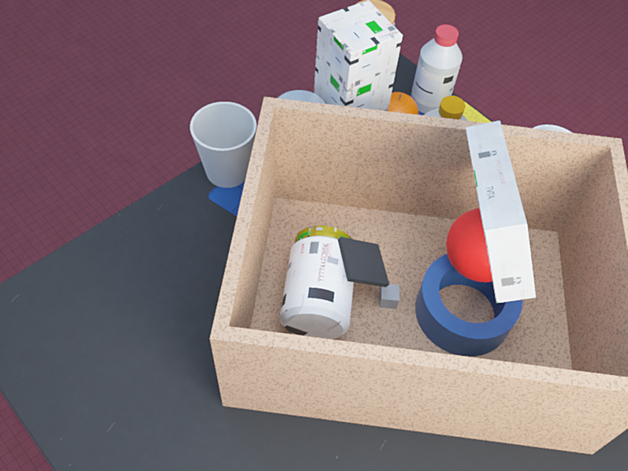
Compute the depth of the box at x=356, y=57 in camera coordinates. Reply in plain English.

75.7 centimeters, roughly.

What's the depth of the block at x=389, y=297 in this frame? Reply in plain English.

78.7 centimeters, roughly.

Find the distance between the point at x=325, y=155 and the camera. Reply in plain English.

Close to 80.6 centimeters.

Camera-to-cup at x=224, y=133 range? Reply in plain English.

It's 89.5 centimeters away.

